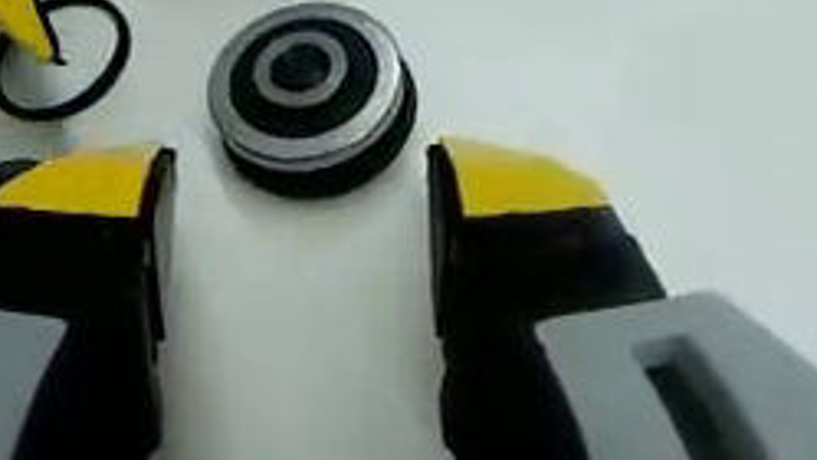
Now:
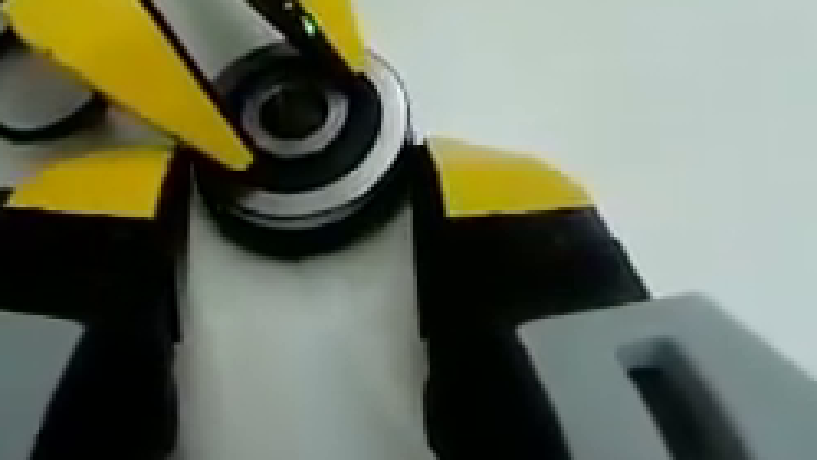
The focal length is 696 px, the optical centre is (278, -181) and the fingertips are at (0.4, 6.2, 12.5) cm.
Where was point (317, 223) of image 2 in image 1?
[318, 165]
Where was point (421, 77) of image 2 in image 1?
[427, 72]
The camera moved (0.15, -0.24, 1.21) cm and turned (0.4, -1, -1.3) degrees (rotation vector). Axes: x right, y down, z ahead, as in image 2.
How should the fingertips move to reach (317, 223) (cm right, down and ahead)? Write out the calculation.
Match in image 1: (318, 165)
Lens distortion: too large to triangulate
Estimated depth ≈ 10.5 cm
Right of the camera ≈ 0.7 cm
Down from the camera ≈ 6.9 cm
From the fingertips = (right, down, depth) − fingertips = (0.7, 6.9, 10.5) − (0.4, 6.2, 12.5) = (0.3, 0.7, -2.0) cm
Between the fingers? yes
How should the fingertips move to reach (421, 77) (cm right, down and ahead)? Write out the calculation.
Match in image 1: (427, 72)
Lens distortion: too large to triangulate
Estimated depth ≈ 14.1 cm
Right of the camera ≈ 3.1 cm
Down from the camera ≈ 5.6 cm
From the fingertips = (right, down, depth) − fingertips = (3.1, 5.6, 14.1) − (0.4, 6.2, 12.5) = (2.7, -0.6, 1.6) cm
Between the fingers? no
